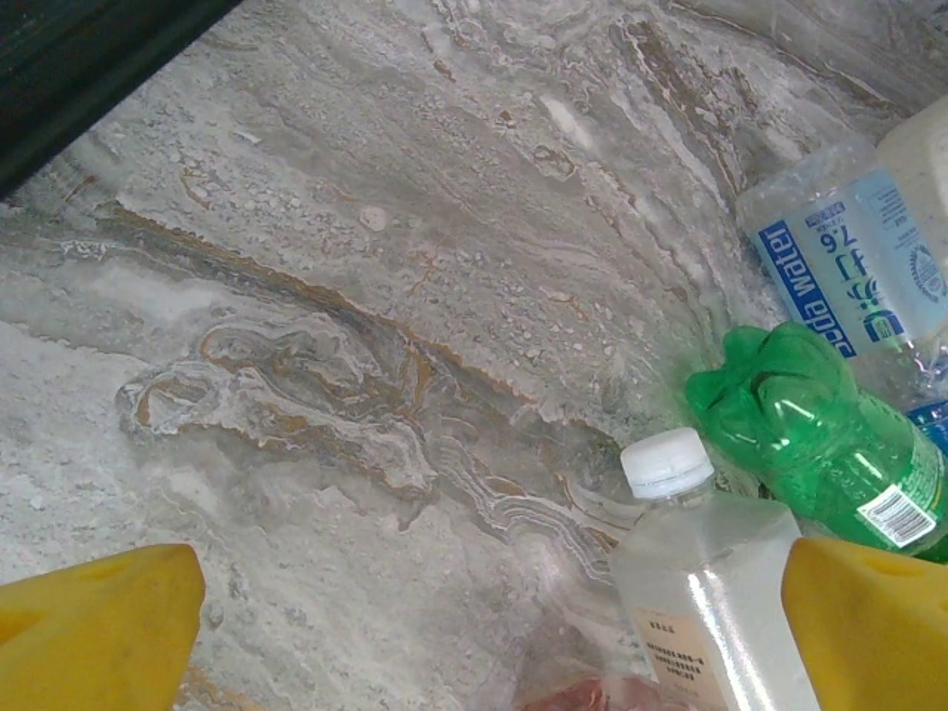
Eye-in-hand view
Picture the camera frozen in place: which way must the white-capped bottle near (699, 563) move to reach the horizontal centre of the image? -> left
Where is the white-capped bottle near (699, 563) vertically in the frame compared to the green bottle near (785, 411), up or down? -> down
From the camera's perspective, does the hand sit right or left of the green bottle near (785, 411)? -> left
